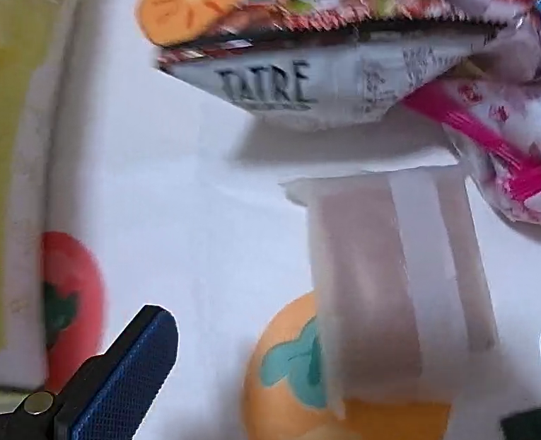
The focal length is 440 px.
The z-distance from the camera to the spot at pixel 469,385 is 159 mm.
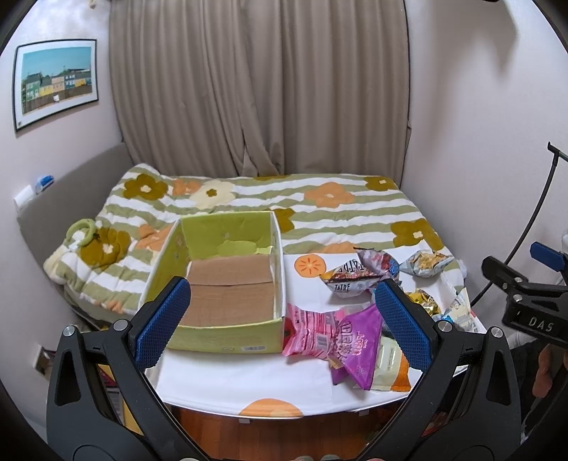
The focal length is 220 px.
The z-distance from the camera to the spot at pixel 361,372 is 233 mm.
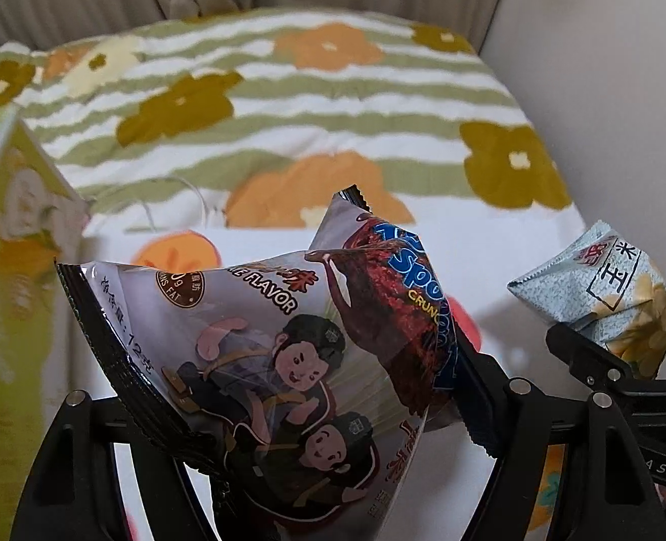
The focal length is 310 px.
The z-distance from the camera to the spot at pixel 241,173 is 456 mm.
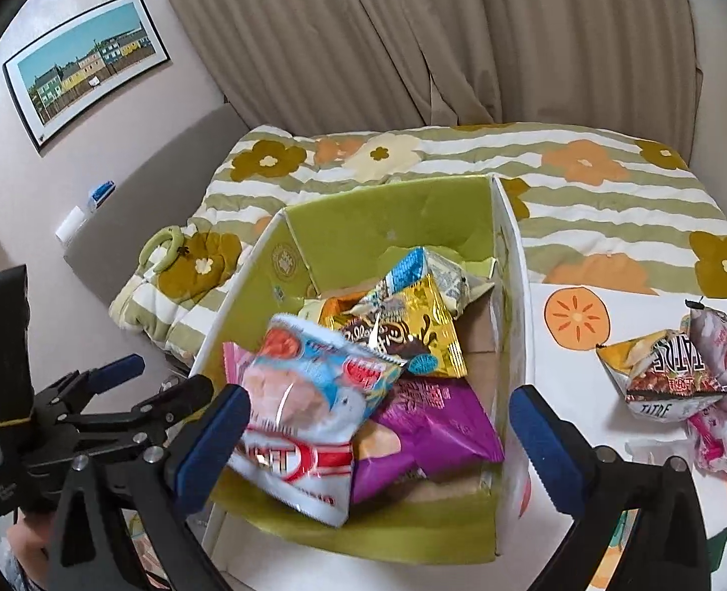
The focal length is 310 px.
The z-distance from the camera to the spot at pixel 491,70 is 855 mm.
